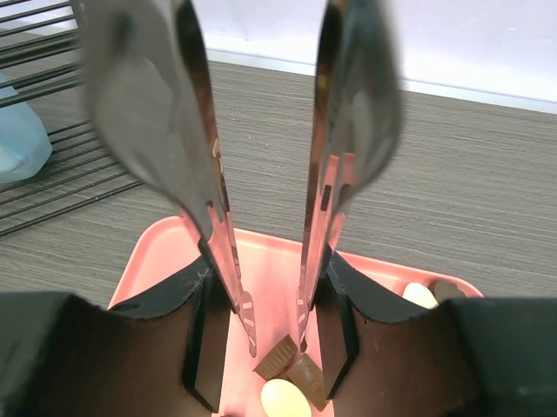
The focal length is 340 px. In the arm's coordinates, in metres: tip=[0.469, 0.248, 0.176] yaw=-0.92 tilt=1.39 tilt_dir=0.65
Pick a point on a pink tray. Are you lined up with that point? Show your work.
Pink tray: at (165, 249)
Spot straight below the gripper: (279, 320)
Gap right in the picture ≈ -0.103 m
Gap up in the picture ≈ 0.061 m
Picture right, in the arm's axes = (cos(yaw), sin(yaw)) = (cos(-0.92), sin(-0.92)) = (0.606, -0.796)
Picture up, in the arm's axes = (-sin(yaw), cos(yaw)) = (0.796, 0.606)
Move = gap right × picture right + gap up × picture up = -0.103 × (0.606, -0.796) + 0.061 × (0.796, 0.606) = (-0.014, 0.119) m
Target = tip + move = (0.469, 0.248) + (-0.014, 0.119) = (0.455, 0.367) m
Length of the move = √((-0.014)² + 0.119²) = 0.120 m
Lined up (within 0.02 m)? 0.120 ≥ 0.02, so no
